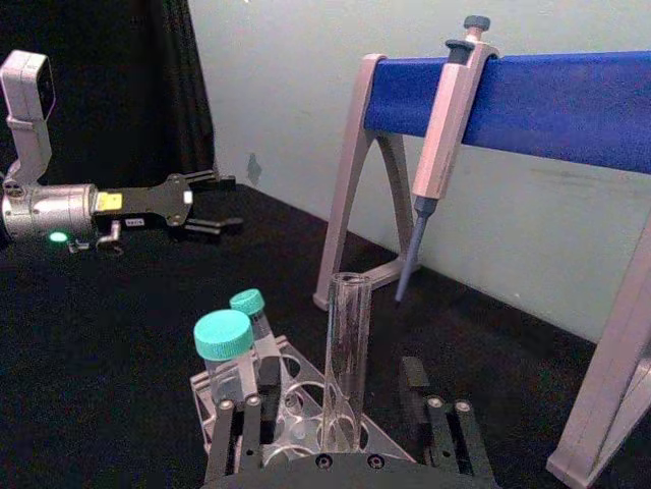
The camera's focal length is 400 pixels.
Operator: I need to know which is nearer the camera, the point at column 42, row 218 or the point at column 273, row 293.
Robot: the point at column 42, row 218
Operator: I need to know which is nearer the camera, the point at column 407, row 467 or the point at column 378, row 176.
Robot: the point at column 407, row 467
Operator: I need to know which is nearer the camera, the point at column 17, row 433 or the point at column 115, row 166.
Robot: the point at column 17, row 433
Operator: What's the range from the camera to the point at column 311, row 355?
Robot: 0.40 metres
